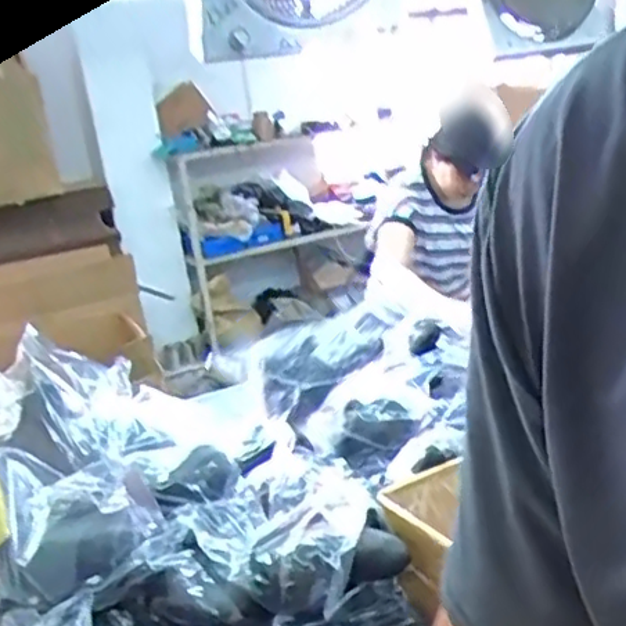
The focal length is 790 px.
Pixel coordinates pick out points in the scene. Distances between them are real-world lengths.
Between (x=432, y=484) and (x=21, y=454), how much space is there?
0.562 m

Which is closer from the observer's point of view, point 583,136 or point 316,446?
point 583,136

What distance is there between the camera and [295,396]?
134.4 cm

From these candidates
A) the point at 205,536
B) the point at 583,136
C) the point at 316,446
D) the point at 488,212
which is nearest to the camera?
the point at 583,136

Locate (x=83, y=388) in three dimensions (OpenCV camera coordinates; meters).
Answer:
(-0.354, 0.117, 1.248)

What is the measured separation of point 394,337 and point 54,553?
0.793 m

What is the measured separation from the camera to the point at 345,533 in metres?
0.997

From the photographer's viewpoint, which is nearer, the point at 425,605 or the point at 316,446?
the point at 425,605

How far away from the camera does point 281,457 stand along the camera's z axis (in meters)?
1.252

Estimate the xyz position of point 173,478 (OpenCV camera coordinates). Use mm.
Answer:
(-203, 242, 1167)

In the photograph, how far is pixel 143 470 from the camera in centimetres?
113.4

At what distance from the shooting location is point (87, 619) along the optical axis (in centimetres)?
89.8

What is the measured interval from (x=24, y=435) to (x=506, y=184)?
0.933m

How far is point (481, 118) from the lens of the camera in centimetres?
203.5

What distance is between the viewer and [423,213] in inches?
80.84

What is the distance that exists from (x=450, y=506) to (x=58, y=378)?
23.98 inches

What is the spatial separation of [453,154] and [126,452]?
112.5 centimetres

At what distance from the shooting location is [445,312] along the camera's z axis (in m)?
2.156

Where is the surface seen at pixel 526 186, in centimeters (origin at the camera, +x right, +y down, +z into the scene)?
(8.0, -4.7, 29.1)

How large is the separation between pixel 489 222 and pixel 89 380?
104.3cm

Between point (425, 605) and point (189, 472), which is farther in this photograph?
point (189, 472)

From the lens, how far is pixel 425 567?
0.969m

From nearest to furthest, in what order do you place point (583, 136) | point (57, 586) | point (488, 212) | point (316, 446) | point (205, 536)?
point (583, 136) → point (488, 212) → point (57, 586) → point (205, 536) → point (316, 446)
